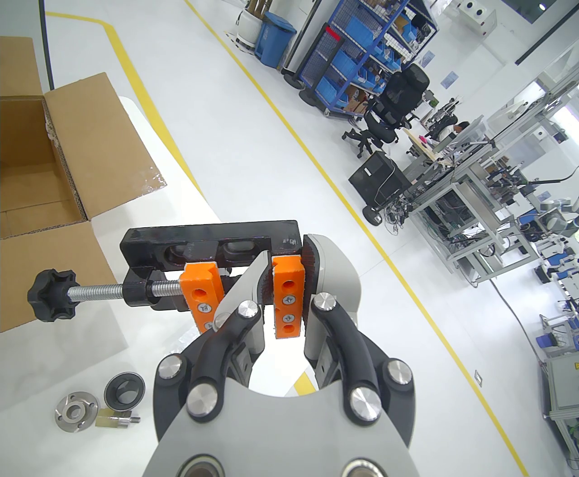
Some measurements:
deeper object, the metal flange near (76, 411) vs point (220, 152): Point (220, 152).
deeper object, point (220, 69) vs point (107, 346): Point (220, 69).
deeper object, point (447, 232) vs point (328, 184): Point (447, 232).
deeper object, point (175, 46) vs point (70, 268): Point (175, 46).
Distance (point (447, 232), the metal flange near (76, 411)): 4.25 m.
